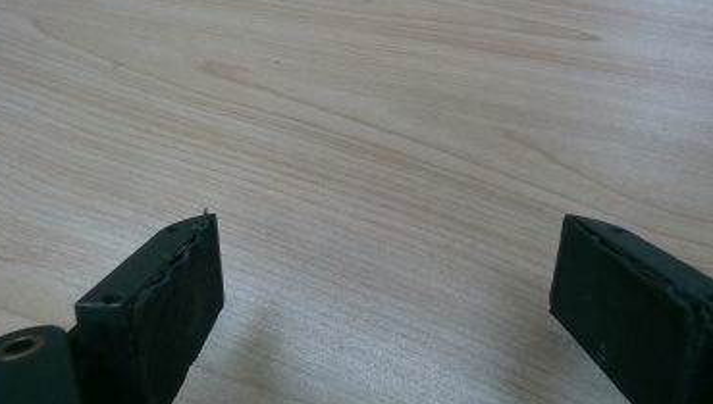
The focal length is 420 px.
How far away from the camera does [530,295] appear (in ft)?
0.376

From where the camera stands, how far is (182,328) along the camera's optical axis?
2.91 inches

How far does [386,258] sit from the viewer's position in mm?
121

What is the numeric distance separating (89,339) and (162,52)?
14.1cm

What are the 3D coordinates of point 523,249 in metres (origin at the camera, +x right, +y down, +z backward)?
(0.048, 0.014, -0.121)

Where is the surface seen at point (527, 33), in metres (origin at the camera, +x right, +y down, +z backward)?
(0.067, -0.067, -0.166)

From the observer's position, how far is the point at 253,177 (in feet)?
0.449

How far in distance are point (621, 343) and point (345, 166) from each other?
3.53 inches

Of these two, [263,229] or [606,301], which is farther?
[263,229]

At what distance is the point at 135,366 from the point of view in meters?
0.062

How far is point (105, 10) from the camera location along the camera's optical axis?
0.608ft

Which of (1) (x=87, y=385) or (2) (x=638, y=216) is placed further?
(2) (x=638, y=216)

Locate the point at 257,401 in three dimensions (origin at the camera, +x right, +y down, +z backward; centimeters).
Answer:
(-2.5, 5.0, -10.3)

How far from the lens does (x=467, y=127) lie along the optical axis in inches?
5.67

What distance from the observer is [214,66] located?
16.4 centimetres

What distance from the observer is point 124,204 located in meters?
0.133

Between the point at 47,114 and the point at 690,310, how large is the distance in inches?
7.70

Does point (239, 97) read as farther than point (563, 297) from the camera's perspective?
Yes

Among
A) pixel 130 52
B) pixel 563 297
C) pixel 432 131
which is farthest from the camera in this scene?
pixel 130 52

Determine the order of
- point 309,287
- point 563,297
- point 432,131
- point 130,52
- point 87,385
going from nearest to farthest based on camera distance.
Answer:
point 87,385 → point 563,297 → point 309,287 → point 432,131 → point 130,52

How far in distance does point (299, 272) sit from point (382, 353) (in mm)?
32

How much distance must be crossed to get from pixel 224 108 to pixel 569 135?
4.74 inches

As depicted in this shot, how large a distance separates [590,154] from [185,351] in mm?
131
